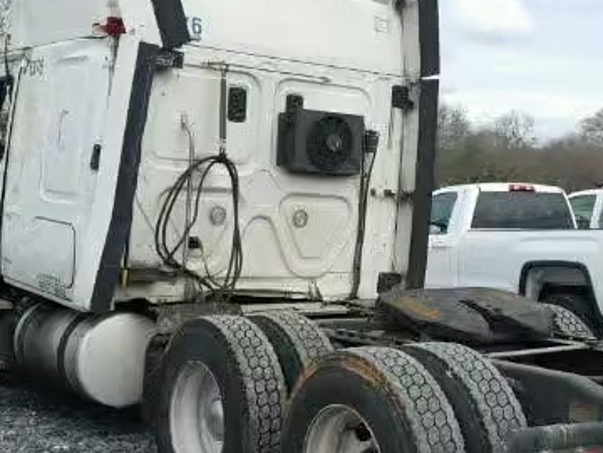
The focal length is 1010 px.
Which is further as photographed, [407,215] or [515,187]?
[515,187]

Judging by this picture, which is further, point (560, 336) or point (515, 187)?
point (515, 187)

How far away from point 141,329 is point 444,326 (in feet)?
6.66

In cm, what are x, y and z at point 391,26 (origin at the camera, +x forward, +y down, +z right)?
(688, -136, 61)

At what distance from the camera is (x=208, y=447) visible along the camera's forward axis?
5075 millimetres

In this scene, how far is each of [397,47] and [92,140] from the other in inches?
85.1

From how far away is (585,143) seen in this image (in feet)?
72.1

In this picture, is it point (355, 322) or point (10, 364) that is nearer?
point (355, 322)

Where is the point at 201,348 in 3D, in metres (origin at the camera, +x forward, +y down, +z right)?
(4.92, 0.58, -0.48)

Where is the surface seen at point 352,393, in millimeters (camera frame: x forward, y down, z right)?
(3782, 625, 192)

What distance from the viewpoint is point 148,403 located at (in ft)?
17.8

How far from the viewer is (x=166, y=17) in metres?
5.75

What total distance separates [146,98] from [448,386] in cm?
284

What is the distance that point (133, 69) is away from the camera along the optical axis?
18.9ft

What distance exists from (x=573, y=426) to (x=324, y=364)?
41.0 inches

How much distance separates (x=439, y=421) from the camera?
11.6 ft

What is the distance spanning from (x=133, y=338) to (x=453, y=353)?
2.71m

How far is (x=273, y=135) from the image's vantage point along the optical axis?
646cm

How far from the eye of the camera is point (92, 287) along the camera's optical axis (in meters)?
5.89

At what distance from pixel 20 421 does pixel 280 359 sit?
2877 millimetres

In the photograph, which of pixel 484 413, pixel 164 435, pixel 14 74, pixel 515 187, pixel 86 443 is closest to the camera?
pixel 484 413

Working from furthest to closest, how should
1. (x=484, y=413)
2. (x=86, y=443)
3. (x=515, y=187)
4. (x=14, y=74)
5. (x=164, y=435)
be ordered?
1. (x=515, y=187)
2. (x=14, y=74)
3. (x=86, y=443)
4. (x=164, y=435)
5. (x=484, y=413)

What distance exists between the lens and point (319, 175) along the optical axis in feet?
21.8
